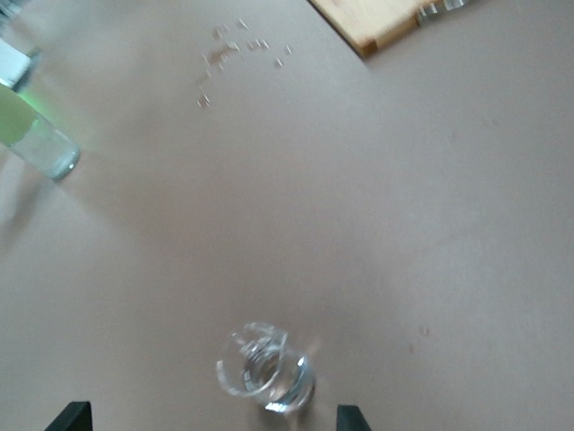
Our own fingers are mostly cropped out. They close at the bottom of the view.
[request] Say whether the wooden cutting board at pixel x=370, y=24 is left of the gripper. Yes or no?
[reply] No.
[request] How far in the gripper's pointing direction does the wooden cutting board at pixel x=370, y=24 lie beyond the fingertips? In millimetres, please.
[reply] Approximately 302 mm.
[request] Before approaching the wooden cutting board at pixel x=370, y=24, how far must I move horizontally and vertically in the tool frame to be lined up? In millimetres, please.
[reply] 145 mm to the right, 274 mm up.
